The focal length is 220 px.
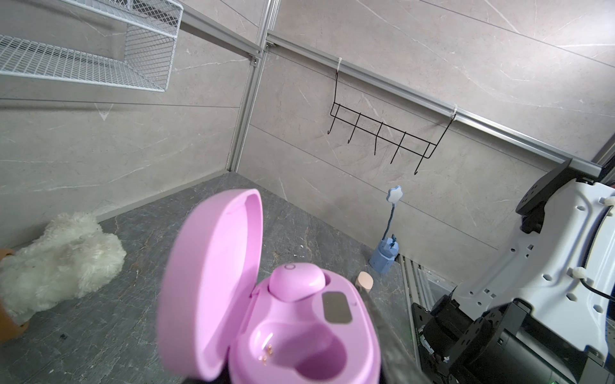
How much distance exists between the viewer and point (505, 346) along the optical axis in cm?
18.0

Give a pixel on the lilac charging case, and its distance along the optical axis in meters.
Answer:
(299, 332), 0.063 meters

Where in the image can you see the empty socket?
[299, 359]

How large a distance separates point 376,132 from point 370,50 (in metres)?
0.236

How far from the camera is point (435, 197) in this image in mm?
715

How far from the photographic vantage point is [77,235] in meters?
0.340

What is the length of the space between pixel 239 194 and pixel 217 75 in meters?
0.681

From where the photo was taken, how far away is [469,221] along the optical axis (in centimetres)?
70.4

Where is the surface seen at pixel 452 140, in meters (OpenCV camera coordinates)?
(0.445, -0.117, 0.659)

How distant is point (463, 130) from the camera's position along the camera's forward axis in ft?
2.112

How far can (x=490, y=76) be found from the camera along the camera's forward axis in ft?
1.954

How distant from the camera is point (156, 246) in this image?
45.1 cm

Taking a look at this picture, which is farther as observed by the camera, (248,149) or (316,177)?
(248,149)

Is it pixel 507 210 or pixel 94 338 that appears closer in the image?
pixel 94 338

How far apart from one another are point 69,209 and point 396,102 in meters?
0.840

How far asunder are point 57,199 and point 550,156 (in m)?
1.138

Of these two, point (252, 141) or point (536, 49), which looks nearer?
point (536, 49)

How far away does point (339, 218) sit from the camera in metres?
0.837

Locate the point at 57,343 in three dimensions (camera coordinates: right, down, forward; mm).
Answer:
(-325, 198, 280)
